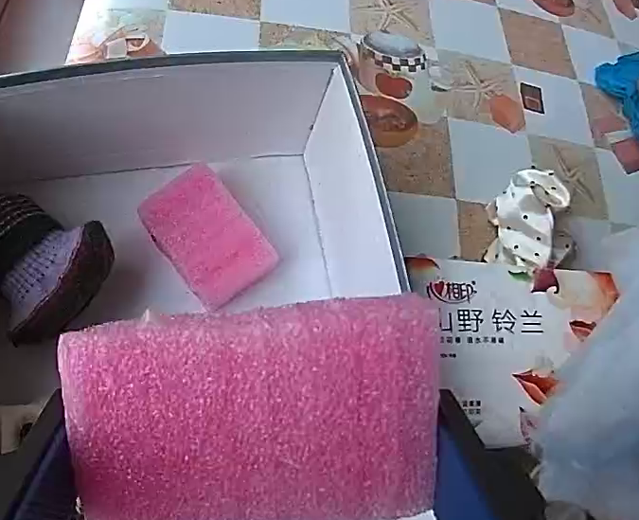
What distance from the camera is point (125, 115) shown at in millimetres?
276

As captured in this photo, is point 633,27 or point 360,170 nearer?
point 360,170

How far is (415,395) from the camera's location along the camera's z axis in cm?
10.3

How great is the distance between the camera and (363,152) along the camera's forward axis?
0.857ft

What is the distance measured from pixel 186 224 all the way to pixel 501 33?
30.7 centimetres

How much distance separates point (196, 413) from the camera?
96mm

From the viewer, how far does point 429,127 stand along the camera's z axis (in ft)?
1.261

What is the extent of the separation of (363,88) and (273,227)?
0.124 meters

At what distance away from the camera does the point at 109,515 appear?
3.72 inches

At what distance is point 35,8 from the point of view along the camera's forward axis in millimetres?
974

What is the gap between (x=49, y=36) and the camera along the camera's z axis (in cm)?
96.3

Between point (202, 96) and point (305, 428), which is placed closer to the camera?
point (305, 428)

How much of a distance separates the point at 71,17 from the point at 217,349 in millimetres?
1112

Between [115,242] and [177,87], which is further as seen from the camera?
[115,242]

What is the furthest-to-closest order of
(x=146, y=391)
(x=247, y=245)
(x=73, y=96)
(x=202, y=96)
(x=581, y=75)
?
(x=581, y=75)
(x=247, y=245)
(x=202, y=96)
(x=73, y=96)
(x=146, y=391)

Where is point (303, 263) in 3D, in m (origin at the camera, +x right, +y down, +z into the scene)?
(-0.009, 0.002, 0.330)

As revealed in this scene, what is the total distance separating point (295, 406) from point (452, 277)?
0.193m

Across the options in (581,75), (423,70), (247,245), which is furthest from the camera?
(581,75)

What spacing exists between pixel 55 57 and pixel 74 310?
87.5 cm

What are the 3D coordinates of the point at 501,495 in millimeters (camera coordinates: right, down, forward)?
(29, 37, 84)

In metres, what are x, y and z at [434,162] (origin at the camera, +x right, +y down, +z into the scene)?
(0.076, -0.064, 0.376)

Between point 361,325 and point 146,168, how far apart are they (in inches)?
10.21

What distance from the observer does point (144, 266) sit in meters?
0.308
